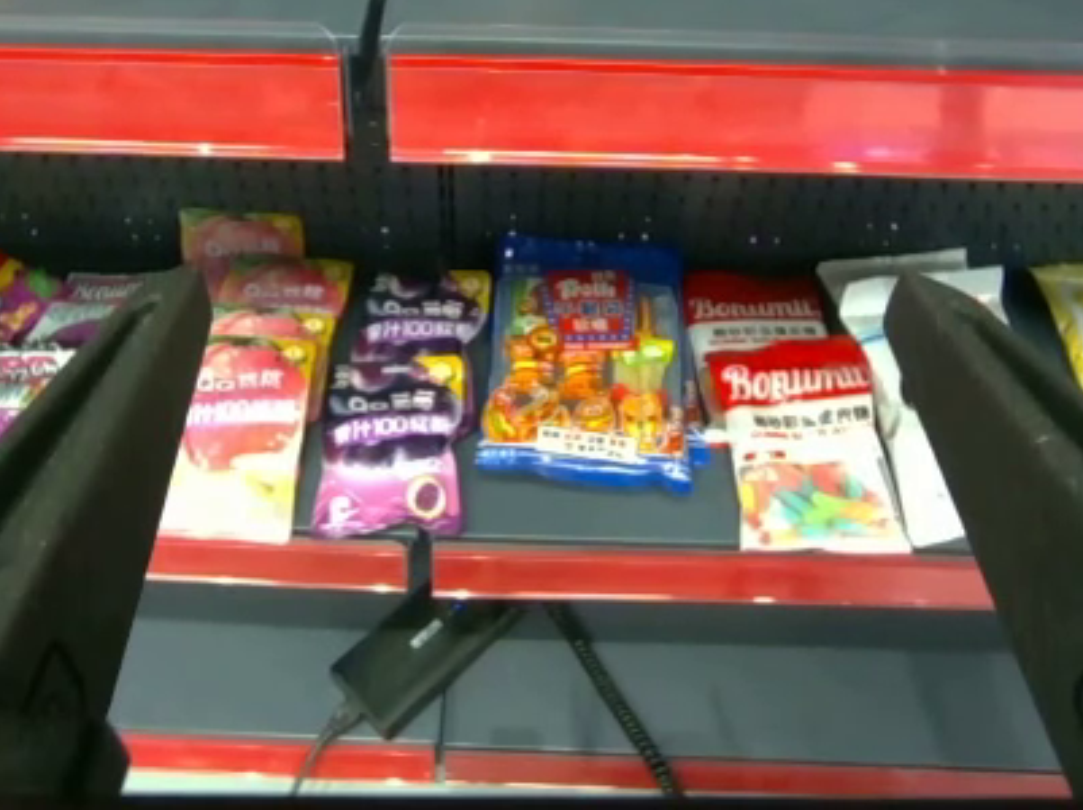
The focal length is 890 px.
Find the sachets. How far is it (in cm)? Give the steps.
Pixel: (568, 365)
Endpoints: (496, 355), (690, 369)
Apparent size = √((690 − 496)² + (369 − 355)²) = 195 px
Real size ≈ 15.6 cm
Distance from the camera = focal length × real size ÷ apparent size = 890 × 15.6 ÷ 195 = 71.2 cm
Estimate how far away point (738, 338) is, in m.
0.734
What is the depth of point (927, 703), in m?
0.937
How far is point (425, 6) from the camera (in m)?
0.356
